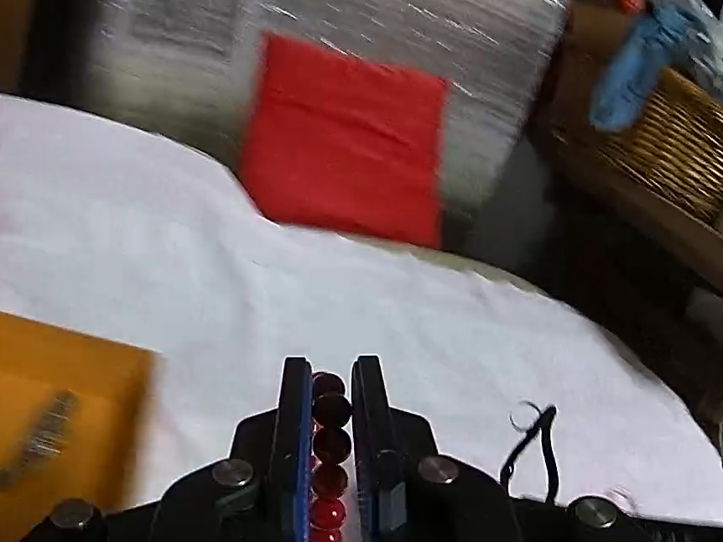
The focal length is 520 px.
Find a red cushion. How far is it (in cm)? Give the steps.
Pixel: (345, 134)
Endpoints: (250, 122), (439, 162)
Apparent span = sqrt((439 - 250)^2 + (162 - 122)^2) = 193 px
Actual span: about 38.4 cm
Distance = focal length * actual span / apparent span = 520 * 38.4 / 193 = 103.5 cm
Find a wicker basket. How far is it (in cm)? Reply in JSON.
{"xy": [684, 146], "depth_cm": 72.1}
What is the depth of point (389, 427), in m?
0.09
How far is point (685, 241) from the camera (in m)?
0.66
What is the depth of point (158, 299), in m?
0.51
